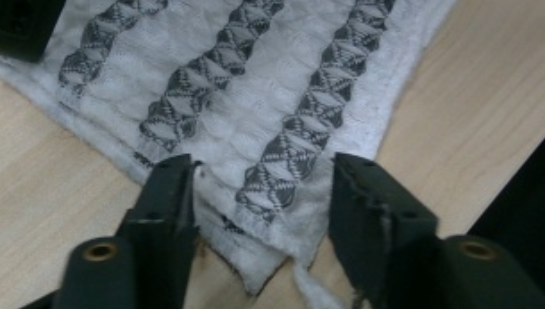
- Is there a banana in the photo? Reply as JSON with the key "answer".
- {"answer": "no"}
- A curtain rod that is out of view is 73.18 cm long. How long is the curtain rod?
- The curtain rod is 73.18 cm long.
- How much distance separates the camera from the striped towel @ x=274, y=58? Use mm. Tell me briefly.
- The striped towel @ x=274, y=58 sits about 132 mm away.
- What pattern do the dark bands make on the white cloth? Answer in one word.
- Stripes
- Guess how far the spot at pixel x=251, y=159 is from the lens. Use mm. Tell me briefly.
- Looks like 117 mm.
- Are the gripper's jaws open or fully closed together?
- The gripper's jaws are open, with a gap between them.
